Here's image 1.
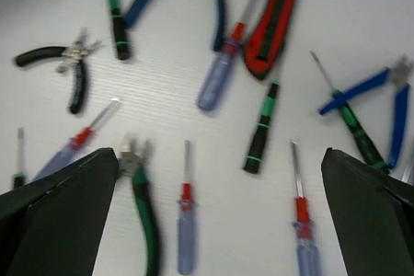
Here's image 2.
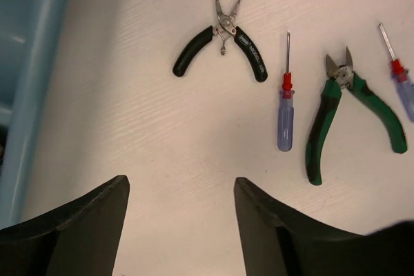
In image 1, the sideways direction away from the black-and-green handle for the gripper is right.
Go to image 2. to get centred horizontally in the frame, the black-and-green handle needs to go left.
